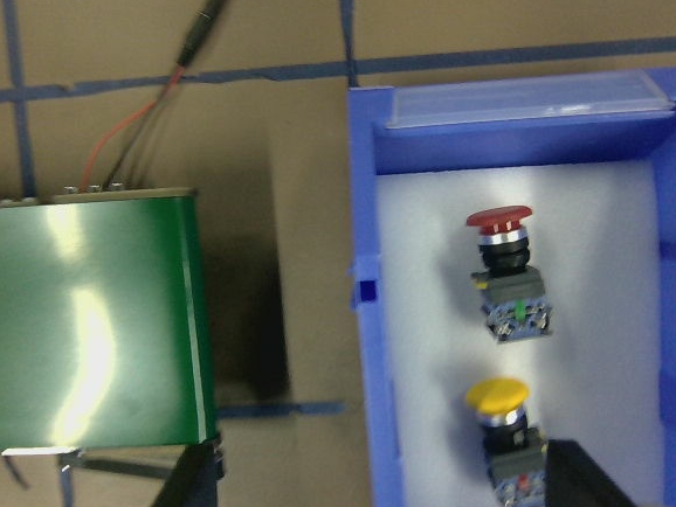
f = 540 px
what is distance of point (238, 183) to the camera
Answer:
Its depth is about 385 mm.
what is distance of point (96, 276) to the camera
Answer:
Its depth is about 322 mm.
what is distance of point (637, 122) to the camera
Answer:
Its depth is about 306 mm.
what is distance of point (342, 484) to the camera
Answer:
Its depth is about 400 mm.
what is distance of point (587, 433) to the camera
Answer:
Its depth is about 355 mm.
